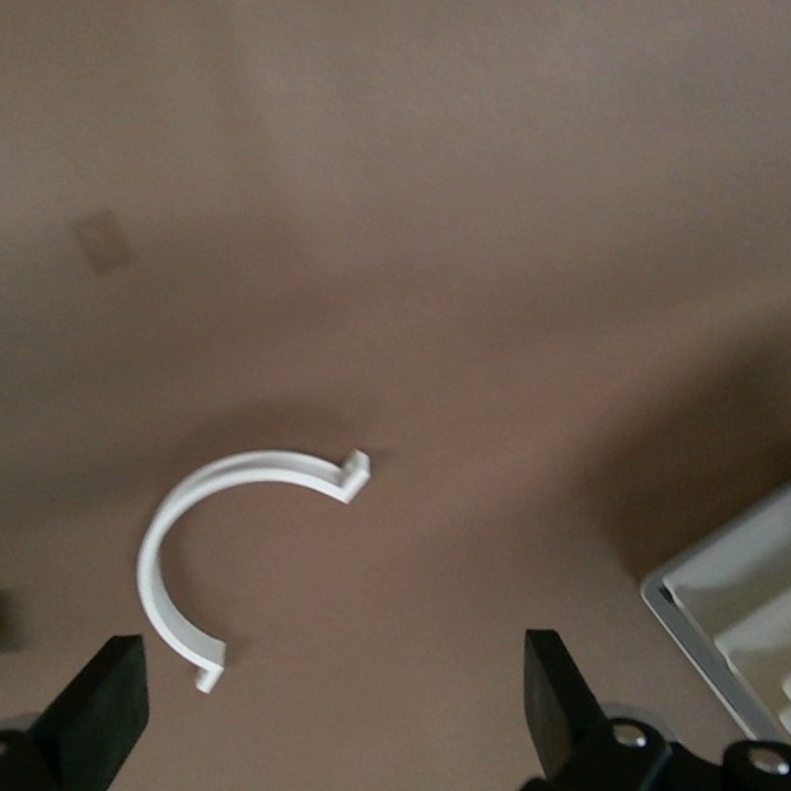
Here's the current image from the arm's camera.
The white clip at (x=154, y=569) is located 11 in from the end effector's fingertips.
